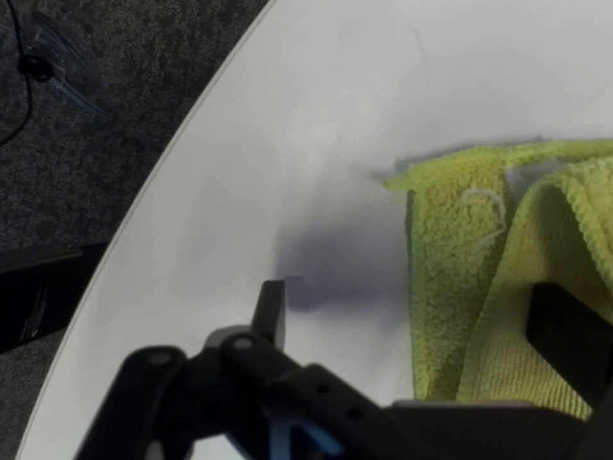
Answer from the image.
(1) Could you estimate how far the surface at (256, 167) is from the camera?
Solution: about 17.0cm
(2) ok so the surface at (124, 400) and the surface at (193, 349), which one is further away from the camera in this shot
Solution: the surface at (193, 349)
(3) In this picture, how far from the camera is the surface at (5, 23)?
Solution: about 99.2cm
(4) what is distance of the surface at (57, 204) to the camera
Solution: about 99.8cm
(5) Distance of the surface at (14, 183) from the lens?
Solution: about 101.2cm
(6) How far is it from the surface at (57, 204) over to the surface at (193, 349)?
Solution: about 95.0cm
